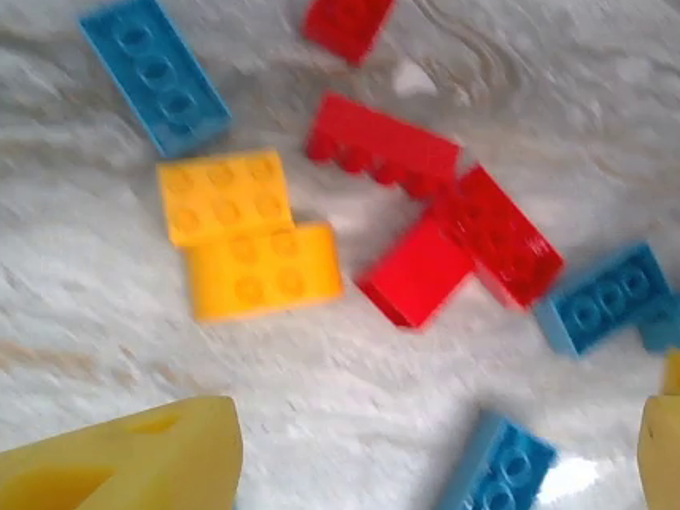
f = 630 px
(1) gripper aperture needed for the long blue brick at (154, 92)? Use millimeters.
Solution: 30 mm
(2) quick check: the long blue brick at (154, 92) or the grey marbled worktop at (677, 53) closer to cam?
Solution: The long blue brick
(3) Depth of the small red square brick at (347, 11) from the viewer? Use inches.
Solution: 11.0 in
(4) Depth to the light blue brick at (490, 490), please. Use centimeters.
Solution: 26.4 cm
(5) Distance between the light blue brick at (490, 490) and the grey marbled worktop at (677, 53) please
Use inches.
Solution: 10.3 in
